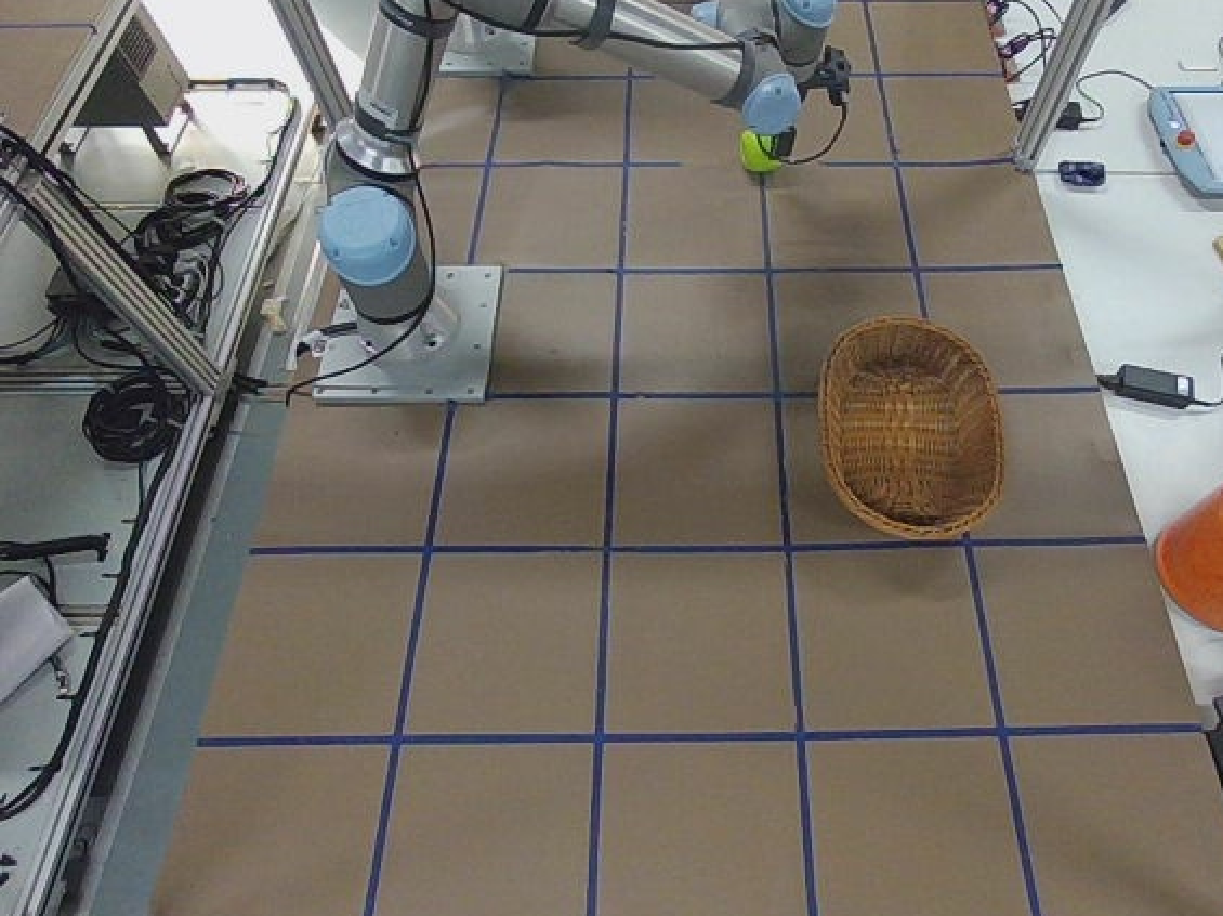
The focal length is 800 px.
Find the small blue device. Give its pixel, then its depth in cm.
(1074, 172), 149.0 cm
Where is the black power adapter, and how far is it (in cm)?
(1163, 388), 125.3 cm
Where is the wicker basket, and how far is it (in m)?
(912, 425), 1.128 m
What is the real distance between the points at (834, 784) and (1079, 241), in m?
1.04
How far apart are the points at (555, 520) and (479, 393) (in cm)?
24.1
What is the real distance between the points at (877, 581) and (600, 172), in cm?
85.0
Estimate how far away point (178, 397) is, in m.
1.93
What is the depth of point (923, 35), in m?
1.60
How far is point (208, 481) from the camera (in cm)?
199.9
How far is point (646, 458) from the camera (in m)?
1.13
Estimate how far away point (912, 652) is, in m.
0.99
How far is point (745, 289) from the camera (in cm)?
128.1
